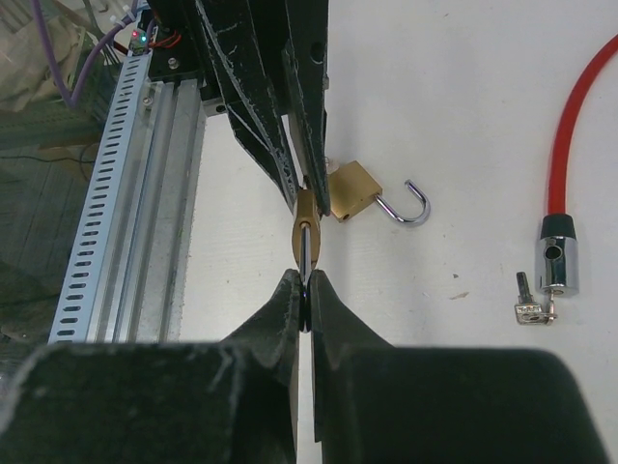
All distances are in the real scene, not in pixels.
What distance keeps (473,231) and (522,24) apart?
0.25 m

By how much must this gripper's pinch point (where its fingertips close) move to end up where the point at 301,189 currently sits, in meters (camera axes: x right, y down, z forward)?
(-0.003, -0.040, 0.035)

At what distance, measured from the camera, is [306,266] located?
0.486 ft

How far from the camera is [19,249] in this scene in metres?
1.34

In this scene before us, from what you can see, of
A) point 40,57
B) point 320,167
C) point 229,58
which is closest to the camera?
point 229,58

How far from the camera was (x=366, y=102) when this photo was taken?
1.264 feet

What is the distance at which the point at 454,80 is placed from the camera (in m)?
0.38

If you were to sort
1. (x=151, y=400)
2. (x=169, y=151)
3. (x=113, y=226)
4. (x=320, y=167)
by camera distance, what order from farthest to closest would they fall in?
1. (x=169, y=151)
2. (x=113, y=226)
3. (x=320, y=167)
4. (x=151, y=400)

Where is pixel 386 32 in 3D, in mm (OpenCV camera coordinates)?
(86, -228, 422)

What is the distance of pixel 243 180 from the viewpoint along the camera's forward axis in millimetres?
372

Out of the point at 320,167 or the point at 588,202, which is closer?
the point at 320,167

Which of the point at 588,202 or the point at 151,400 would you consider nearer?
the point at 151,400

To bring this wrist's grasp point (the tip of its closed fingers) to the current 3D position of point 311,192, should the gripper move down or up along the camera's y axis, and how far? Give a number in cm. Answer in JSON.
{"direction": "up", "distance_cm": 3.8}

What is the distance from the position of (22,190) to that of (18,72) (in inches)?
34.13

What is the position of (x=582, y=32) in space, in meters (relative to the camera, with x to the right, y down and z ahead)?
(0.276, -0.205, 0.378)

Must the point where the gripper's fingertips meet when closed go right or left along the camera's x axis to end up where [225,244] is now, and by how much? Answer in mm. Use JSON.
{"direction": "left", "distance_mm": 77}

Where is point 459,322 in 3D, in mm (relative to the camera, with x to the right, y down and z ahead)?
(114, 67, 286)

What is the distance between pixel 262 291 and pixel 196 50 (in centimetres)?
31.5

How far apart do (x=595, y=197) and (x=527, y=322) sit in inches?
4.93

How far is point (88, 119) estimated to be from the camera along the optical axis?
810 millimetres

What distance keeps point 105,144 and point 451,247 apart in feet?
1.28

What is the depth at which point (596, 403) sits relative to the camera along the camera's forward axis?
0.25 metres

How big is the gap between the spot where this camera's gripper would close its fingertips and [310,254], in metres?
0.01

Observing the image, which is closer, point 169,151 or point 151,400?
point 151,400

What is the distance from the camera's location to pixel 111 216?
1.259ft

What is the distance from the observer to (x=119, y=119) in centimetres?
44.2

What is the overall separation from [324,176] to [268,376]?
0.16m
